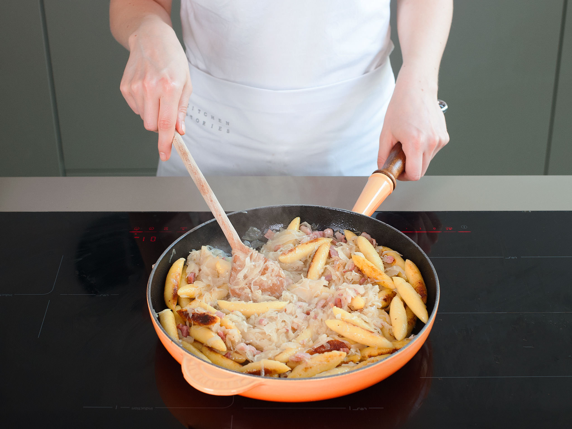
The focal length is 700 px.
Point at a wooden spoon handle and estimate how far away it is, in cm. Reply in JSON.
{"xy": [208, 195], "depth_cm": 71.5}
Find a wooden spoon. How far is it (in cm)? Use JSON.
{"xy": [240, 251], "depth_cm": 73.2}
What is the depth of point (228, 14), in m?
0.971
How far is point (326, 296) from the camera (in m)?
0.697
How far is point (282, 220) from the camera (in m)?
0.807
